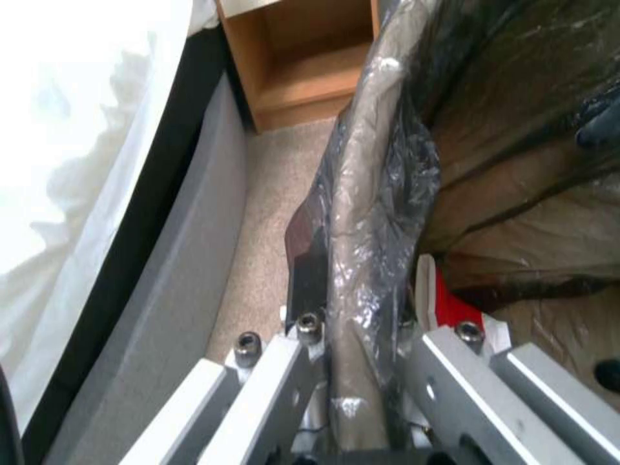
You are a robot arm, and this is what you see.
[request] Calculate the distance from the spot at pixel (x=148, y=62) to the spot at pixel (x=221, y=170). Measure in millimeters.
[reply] 291 mm
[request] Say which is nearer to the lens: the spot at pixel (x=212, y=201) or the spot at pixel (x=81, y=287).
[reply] The spot at pixel (x=81, y=287)
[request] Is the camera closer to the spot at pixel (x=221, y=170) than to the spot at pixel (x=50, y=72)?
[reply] No
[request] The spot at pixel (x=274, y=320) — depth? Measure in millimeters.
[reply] 666 mm
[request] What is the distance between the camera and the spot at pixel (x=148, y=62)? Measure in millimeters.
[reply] 490 mm
